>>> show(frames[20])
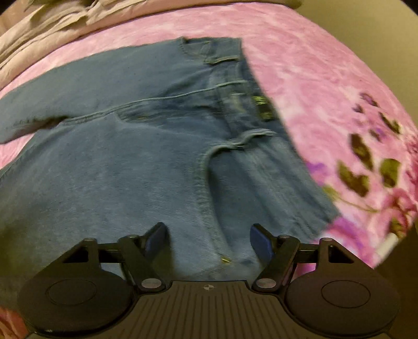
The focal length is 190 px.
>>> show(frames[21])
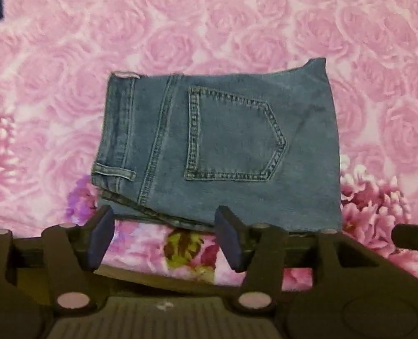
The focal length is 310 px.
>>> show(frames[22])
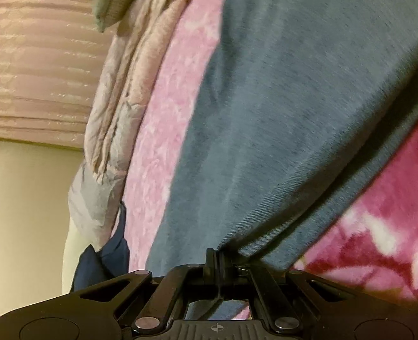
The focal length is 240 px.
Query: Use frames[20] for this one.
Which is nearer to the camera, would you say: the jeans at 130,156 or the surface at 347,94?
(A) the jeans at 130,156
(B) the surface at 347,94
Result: (A) the jeans at 130,156
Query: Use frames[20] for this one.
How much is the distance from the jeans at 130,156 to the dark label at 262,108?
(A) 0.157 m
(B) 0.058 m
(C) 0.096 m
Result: (A) 0.157 m
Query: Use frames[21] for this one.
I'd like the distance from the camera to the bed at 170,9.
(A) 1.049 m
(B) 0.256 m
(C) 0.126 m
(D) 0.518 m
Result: (D) 0.518 m
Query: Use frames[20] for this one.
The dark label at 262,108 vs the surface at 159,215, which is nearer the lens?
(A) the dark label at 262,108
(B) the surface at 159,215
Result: (B) the surface at 159,215
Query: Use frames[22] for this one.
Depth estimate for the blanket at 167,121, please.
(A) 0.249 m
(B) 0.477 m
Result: (B) 0.477 m
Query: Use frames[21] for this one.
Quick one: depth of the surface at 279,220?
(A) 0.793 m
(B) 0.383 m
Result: (B) 0.383 m
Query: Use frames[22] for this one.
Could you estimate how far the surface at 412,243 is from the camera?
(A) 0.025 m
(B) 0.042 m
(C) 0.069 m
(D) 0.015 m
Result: (C) 0.069 m
